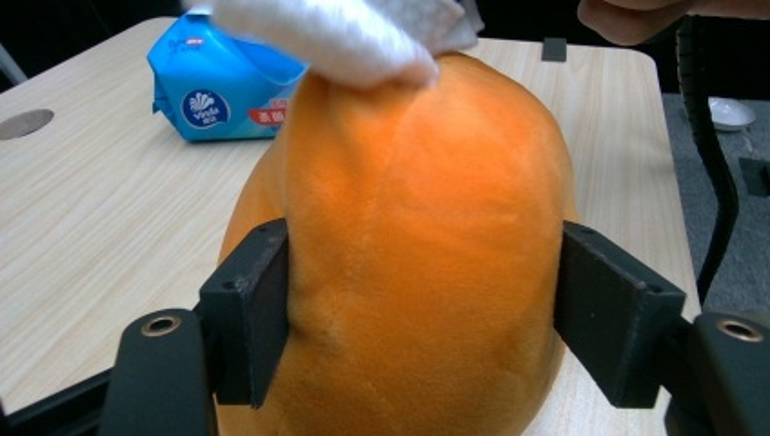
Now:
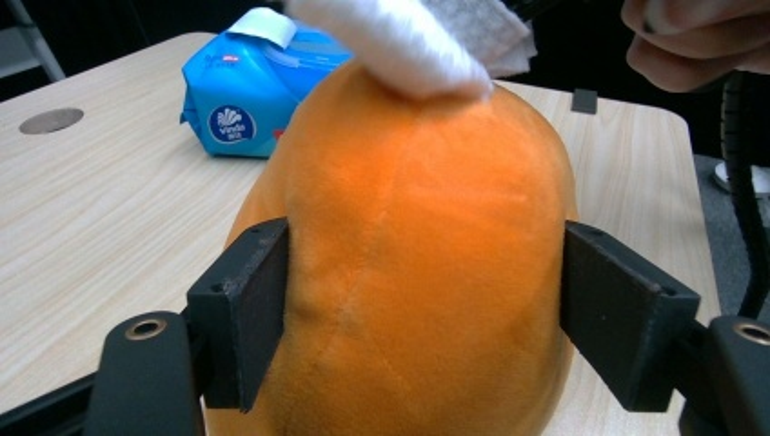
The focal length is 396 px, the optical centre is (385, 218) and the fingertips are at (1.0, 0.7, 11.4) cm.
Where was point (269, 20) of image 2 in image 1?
out of view
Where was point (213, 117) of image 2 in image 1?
[185, 103]
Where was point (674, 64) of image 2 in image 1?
[624, 17]
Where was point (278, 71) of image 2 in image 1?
[245, 50]
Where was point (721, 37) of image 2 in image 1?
out of view
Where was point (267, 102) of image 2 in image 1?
[238, 82]
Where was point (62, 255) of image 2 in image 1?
[56, 254]
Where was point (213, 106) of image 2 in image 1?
[184, 92]
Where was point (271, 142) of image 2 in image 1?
[248, 123]
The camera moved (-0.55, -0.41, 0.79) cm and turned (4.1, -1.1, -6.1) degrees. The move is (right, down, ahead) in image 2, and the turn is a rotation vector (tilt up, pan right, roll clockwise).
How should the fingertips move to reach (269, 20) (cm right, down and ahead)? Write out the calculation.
In image 1: out of view, so can't triangulate
Estimated depth ~ 29.3 cm
Right of the camera ~ -8.6 cm
Down from the camera ~ -14.8 cm
Offset = (right, down, depth) - fingertips = (-8.6, -14.8, 29.3) - (1.0, 0.7, 11.4) = (-9.6, -15.5, 17.9) cm
Between the fingers? no
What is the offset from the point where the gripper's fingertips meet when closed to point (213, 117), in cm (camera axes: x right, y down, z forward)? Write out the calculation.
In image 1: (185, 103)
Lens distortion: small
Without the rotation = (185, 103) rotated by (-4.1, 1.1, 6.1) degrees = (210, 115)
Parallax in x = 210 - 213 = -3 px, too small to triangulate
Estimated depth ~ 27.6 cm
Right of the camera = (x - centre x) * depth / focal length = (213 - 385) * 27.6 / 396 = -12.0 cm
Down from the camera = (y - centre y) * depth / focal length = (117 - 218) * 27.6 / 396 = -7.0 cm
Offset = (right, down, depth) - fingertips = (-12.0, -7.0, 27.6) - (1.0, 0.7, 11.4) = (-13.0, -7.7, 16.2) cm
Between the fingers? no
